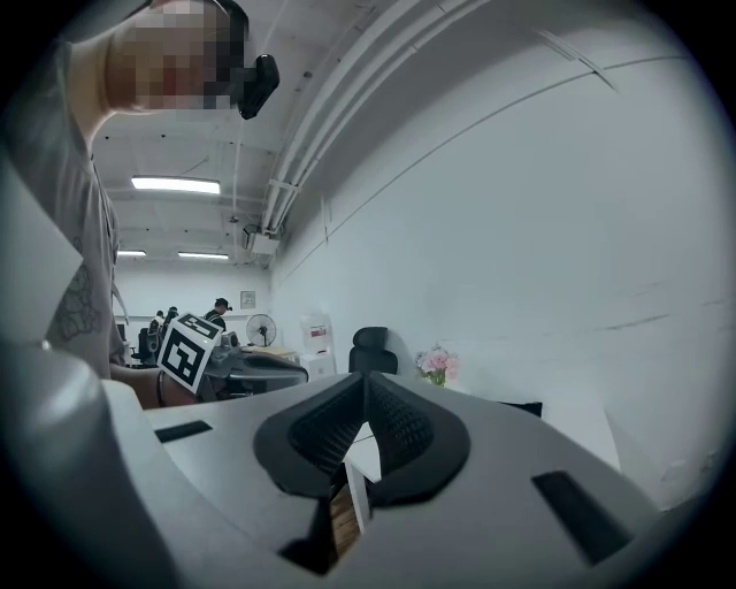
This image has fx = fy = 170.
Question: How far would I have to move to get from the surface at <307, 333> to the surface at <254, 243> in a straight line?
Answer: 2.37 meters

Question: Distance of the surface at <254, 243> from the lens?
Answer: 2.89 meters

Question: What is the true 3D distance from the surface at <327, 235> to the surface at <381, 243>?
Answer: 0.88 meters

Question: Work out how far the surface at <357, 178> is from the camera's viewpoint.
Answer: 1.41 meters

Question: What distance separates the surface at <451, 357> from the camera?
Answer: 0.54 meters

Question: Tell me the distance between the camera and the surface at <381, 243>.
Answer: 1.18 meters

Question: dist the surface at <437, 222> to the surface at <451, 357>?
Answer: 0.67 meters

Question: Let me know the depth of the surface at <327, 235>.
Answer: 1.82 meters

